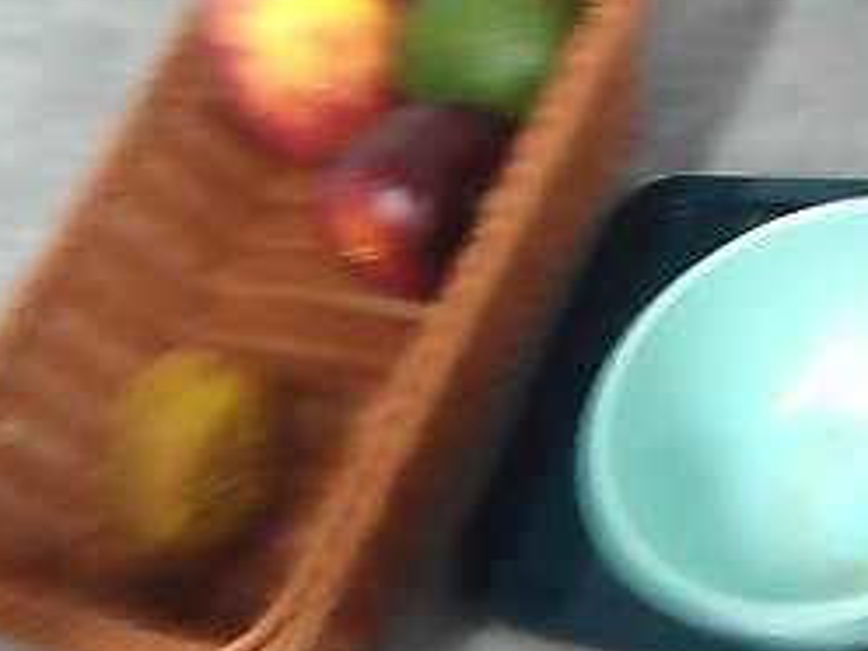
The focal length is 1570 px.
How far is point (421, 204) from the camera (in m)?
0.481
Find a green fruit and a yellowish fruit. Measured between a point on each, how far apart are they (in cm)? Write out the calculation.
Green fruit: at (481, 36), depth ≈ 50.0 cm
Yellowish fruit: at (194, 446), depth ≈ 48.1 cm
Offset across the image ≈ 15.7 cm
Depth offset = 50.0 − 48.1 = 1.9 cm
Total distance = √(offset across the image² + depth offset²) = √(15.7² + 1.9²) = 15.8 cm
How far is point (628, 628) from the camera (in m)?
0.444
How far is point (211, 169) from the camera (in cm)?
57.6
